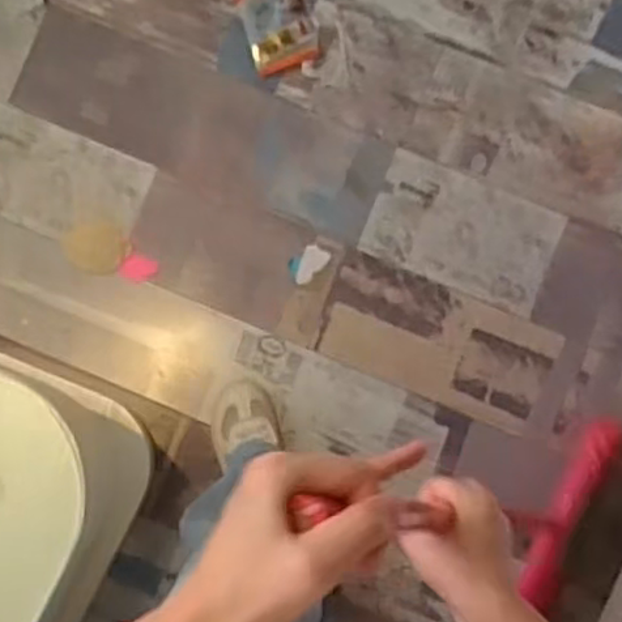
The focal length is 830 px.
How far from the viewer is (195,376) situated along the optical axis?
1264mm

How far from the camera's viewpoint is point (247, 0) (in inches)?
51.75

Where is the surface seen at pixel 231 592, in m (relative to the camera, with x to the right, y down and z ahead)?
(-0.034, 0.120, 0.341)

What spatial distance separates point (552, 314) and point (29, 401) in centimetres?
85.8

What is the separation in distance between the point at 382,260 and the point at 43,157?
1.774 ft

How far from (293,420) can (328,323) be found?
0.517 feet

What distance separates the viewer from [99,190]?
4.194ft

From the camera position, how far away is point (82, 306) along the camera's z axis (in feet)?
4.16

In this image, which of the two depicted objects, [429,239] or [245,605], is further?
[429,239]

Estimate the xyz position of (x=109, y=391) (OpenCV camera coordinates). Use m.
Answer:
(-0.315, 0.125, 1.262)

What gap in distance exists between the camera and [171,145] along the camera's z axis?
1.28 m

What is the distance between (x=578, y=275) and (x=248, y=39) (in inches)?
23.87

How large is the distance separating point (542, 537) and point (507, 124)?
2.015ft

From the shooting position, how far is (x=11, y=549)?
721 mm

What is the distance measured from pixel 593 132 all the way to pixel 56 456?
96.9cm

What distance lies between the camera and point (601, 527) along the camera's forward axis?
49.29 inches

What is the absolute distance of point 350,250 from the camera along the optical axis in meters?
1.30

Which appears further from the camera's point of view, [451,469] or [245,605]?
[451,469]

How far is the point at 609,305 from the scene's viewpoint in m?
1.33

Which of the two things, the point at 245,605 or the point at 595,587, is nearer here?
the point at 245,605

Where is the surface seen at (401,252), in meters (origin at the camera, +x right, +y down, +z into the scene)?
(0.133, -0.082, 1.306)
